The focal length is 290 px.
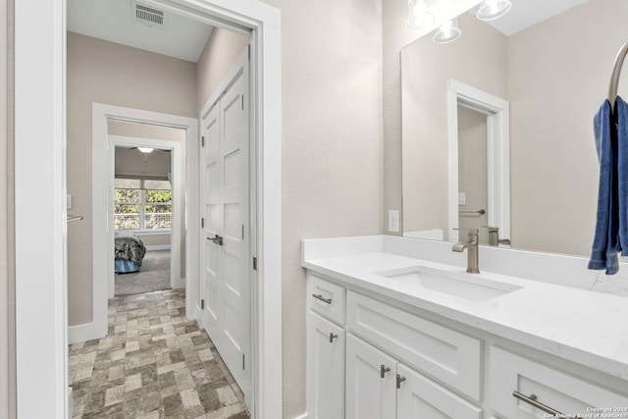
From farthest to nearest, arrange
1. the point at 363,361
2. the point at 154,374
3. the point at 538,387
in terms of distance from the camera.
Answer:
the point at 154,374
the point at 363,361
the point at 538,387

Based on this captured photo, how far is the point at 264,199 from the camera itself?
1.37 m

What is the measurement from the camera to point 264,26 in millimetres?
1363

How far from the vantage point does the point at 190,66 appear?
124 inches

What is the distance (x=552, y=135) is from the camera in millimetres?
1091

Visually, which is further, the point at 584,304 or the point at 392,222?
the point at 392,222

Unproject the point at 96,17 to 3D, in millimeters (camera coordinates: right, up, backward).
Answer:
(-1813, 1604, -2428)

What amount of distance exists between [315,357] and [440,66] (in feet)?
5.24

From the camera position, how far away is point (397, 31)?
167cm

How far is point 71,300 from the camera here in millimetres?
2541

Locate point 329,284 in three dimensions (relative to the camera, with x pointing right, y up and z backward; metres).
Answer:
(0.07, -0.34, -1.32)

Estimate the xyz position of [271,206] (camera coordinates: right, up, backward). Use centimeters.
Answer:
(-20, 1, -139)

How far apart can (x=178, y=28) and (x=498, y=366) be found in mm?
3173

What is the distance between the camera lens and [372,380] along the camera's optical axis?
108 centimetres

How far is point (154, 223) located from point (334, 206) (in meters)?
7.81

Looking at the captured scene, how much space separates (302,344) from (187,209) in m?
2.11

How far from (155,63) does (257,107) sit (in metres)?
2.29

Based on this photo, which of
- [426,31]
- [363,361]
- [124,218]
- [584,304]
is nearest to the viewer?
[584,304]

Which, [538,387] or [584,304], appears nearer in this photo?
[538,387]

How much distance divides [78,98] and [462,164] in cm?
312

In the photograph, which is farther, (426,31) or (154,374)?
(154,374)

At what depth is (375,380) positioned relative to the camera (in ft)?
3.51

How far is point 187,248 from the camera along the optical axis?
3.01 m
